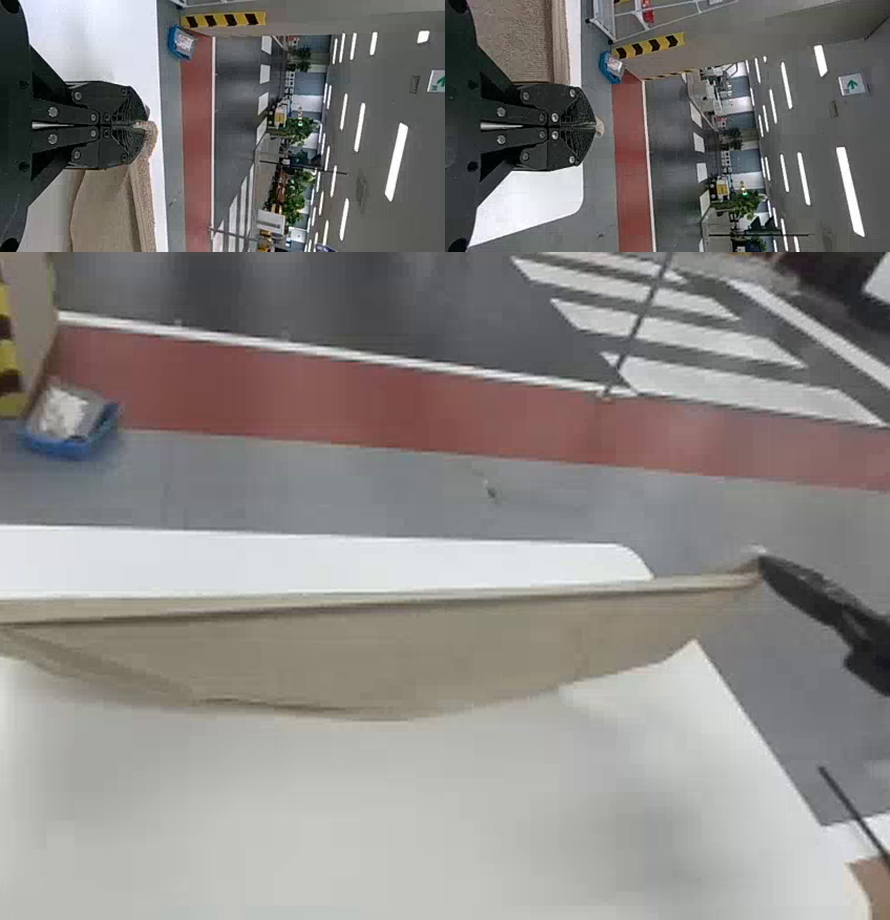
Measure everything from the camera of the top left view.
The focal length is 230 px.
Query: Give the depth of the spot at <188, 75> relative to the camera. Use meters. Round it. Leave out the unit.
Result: 2.4
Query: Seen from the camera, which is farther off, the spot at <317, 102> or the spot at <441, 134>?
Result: spot at <317, 102>
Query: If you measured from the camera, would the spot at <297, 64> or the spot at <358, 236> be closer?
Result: spot at <358, 236>
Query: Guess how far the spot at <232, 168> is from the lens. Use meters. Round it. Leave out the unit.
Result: 4.6
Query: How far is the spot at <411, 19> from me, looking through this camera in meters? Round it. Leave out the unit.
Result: 1.7
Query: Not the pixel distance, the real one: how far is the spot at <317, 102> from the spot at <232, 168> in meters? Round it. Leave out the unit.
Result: 11.8
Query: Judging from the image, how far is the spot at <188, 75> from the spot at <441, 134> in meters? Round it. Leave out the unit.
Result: 2.9
